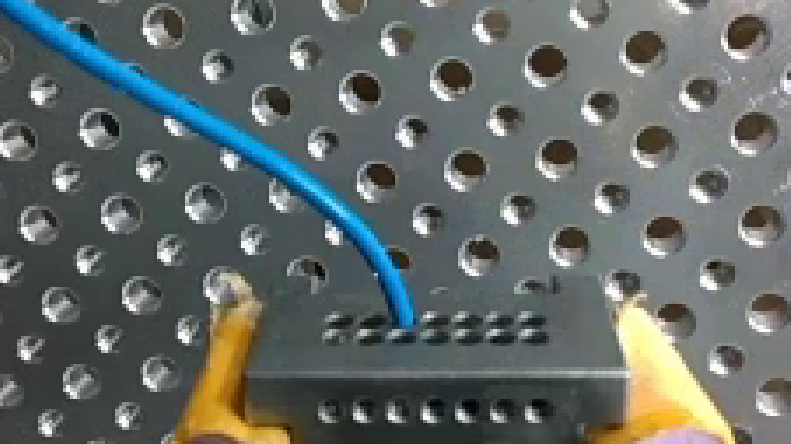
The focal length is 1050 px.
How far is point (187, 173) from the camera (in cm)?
23.6
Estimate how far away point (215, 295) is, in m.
0.243
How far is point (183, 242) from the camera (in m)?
0.243
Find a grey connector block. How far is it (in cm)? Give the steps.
Location: (488, 382)
Opposite edges: (248, 384), (626, 361)
Size in pixels = sqrt((626 - 248)^2 + (384 - 361)^2) = 379 px
True size: about 4.2 cm
Depth = focal length * true size / size in pixels = 1050 * 4.2 / 379 = 11.6 cm
